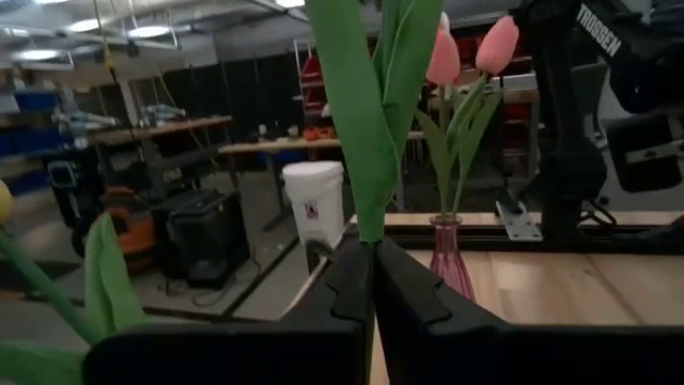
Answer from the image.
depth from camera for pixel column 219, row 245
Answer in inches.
Approximately 88.0 inches.
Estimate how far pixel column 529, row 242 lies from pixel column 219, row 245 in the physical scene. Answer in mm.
2018 millimetres or so.
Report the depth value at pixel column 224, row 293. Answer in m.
The depth is 2.142 metres.
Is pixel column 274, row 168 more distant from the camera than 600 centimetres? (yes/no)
no
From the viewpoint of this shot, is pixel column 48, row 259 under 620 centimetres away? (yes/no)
yes
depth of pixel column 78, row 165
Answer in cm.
311.0 centimetres from the camera.
